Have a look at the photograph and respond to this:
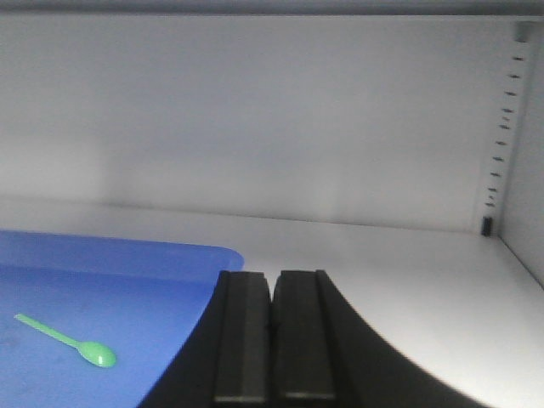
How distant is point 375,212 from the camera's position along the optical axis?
57.9 cm

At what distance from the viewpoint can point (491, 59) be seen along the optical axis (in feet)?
1.616

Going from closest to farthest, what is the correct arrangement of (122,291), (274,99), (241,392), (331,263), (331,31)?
1. (241,392)
2. (122,291)
3. (331,263)
4. (331,31)
5. (274,99)

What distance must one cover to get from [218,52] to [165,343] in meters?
0.375

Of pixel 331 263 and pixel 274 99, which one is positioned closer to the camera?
pixel 331 263

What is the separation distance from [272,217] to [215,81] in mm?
206

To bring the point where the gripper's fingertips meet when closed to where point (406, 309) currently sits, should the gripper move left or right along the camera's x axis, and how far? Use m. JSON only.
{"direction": "right", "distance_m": 0.125}

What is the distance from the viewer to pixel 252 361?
75 millimetres

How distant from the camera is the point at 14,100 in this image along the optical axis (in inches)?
25.04

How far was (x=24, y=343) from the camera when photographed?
0.325 metres

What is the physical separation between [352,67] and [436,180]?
18.3 centimetres

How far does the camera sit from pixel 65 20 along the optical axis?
58.4cm

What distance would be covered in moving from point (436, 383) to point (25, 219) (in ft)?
1.976

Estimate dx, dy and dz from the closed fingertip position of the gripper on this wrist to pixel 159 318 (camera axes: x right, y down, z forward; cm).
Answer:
(-9.4, 8.0, 23.7)

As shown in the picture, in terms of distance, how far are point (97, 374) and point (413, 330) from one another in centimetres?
25.0

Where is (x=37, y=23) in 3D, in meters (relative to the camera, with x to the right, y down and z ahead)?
(-0.325, -0.232, 0.593)

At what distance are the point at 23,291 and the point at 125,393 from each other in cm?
18.2

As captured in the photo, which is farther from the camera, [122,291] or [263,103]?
[263,103]

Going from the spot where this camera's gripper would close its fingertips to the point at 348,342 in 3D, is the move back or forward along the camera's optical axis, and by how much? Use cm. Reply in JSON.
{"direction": "back", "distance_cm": 3.7}

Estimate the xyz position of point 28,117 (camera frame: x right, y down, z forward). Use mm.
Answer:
(-365, -107, 639)

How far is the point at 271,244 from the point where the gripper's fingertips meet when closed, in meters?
0.391

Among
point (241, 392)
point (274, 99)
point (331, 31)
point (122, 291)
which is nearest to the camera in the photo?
point (241, 392)

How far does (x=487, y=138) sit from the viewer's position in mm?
519

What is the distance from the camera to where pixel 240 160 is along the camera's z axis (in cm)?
59.4

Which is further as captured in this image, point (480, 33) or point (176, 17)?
point (176, 17)

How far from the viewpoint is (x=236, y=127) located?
1.903 ft

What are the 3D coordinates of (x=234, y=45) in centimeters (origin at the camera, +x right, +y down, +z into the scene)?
(-4.7, -18.6, 54.6)
